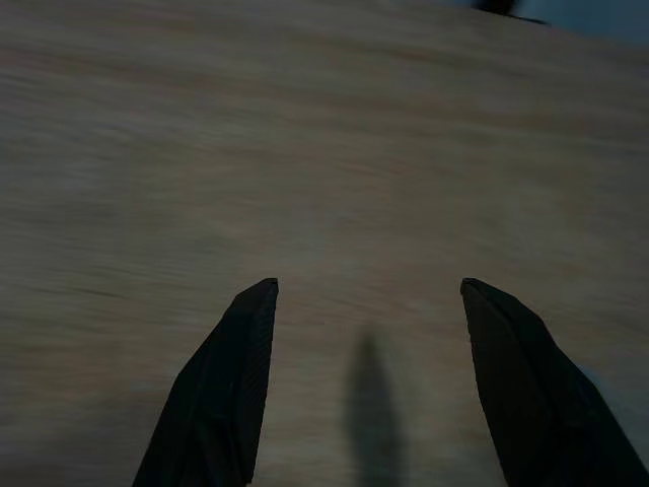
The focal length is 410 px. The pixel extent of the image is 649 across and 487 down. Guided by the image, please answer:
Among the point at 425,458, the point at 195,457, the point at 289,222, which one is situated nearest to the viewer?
the point at 195,457

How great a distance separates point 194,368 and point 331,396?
0.07 meters

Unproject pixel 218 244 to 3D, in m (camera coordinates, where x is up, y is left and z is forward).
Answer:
(-0.002, 0.043, 0.166)

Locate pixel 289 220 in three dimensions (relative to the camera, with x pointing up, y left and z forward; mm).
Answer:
(8, 16, 180)

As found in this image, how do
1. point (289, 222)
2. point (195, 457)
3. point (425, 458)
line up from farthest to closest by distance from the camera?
point (289, 222), point (425, 458), point (195, 457)

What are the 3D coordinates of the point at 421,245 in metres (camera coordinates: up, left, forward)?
(-0.003, -0.044, 0.188)

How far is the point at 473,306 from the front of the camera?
9.9 centimetres

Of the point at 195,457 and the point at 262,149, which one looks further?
the point at 262,149

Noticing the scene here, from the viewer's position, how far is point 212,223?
0.560ft

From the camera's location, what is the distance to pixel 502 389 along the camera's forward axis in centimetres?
8.0

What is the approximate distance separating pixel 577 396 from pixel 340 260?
0.370 feet

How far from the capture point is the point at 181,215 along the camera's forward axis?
17.0 centimetres

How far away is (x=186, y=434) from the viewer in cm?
6.1

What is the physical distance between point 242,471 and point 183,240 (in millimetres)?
107

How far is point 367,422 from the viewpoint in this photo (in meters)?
0.13

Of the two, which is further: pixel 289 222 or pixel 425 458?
pixel 289 222

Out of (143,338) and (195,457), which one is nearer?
(195,457)

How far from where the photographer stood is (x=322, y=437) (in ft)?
0.42

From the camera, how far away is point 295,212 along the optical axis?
184mm

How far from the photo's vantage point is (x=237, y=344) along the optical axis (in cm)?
7.5

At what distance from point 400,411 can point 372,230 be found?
0.08m

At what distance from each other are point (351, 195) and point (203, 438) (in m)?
0.15
